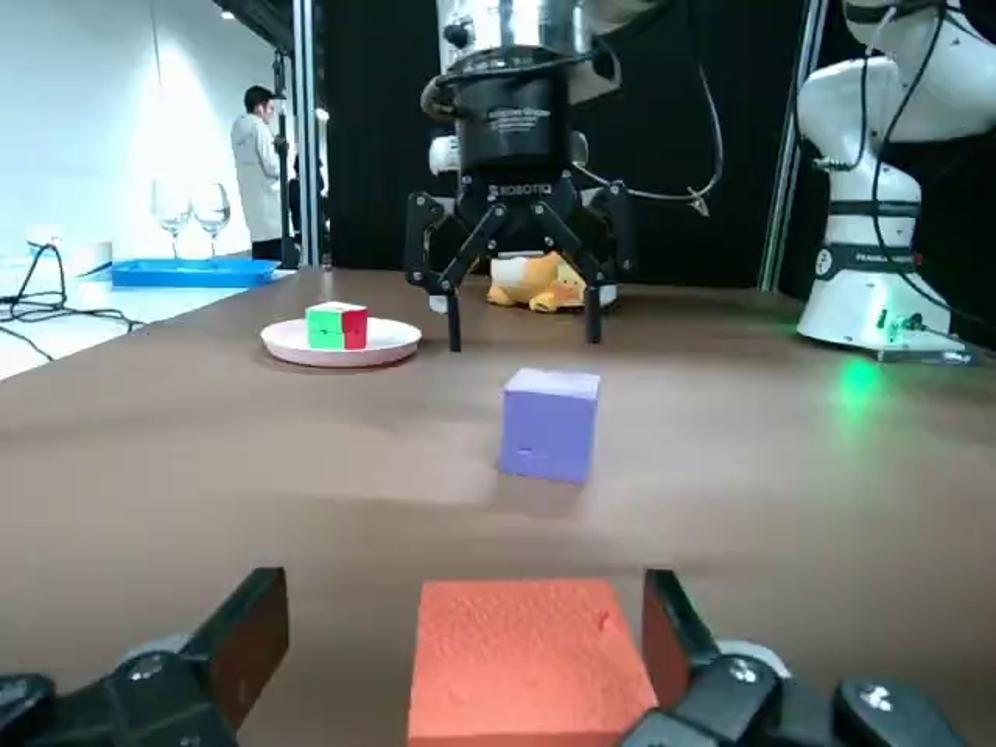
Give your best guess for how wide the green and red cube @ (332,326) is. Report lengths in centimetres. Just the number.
6.7
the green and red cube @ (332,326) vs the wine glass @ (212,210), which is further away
wine glass
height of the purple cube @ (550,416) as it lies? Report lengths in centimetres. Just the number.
6.2
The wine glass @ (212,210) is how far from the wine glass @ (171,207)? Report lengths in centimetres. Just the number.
8.0
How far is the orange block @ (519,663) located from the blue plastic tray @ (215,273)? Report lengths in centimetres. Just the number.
122.9
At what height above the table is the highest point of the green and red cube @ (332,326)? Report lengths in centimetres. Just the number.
5.6
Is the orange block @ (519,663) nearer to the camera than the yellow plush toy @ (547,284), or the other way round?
orange block
